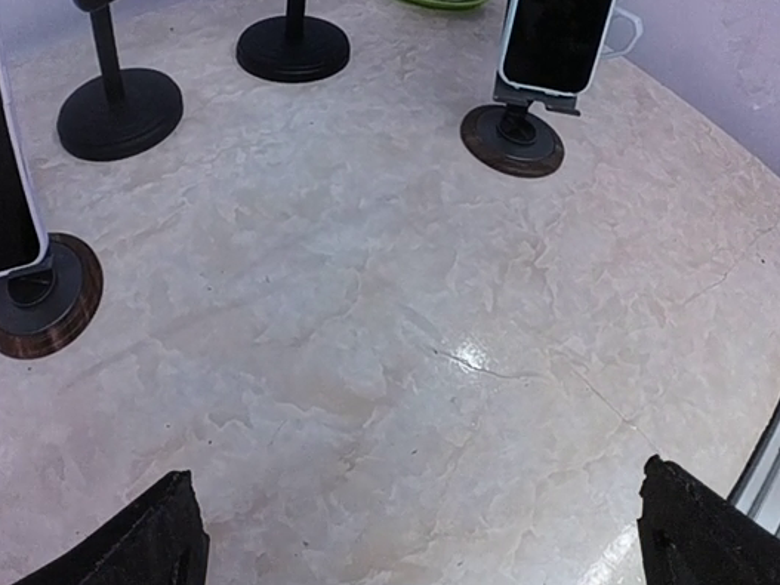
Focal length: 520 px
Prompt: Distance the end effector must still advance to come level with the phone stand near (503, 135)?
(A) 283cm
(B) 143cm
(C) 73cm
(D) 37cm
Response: (D)

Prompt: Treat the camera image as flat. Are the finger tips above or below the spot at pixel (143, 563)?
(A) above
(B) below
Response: (A)

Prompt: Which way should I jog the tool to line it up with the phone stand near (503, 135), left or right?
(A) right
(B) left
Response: (A)

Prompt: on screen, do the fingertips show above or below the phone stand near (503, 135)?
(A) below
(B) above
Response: (A)

